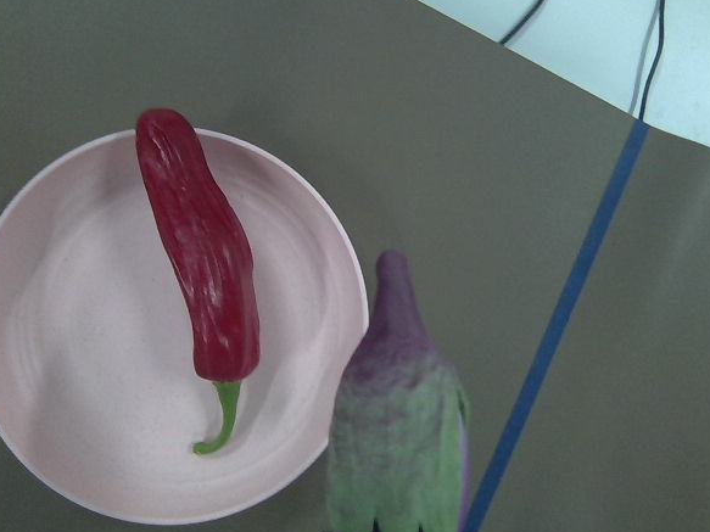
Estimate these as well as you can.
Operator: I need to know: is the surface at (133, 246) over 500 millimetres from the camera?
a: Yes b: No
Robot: b
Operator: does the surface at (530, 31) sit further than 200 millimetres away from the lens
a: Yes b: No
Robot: a
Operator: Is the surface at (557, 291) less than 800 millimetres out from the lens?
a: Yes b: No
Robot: a
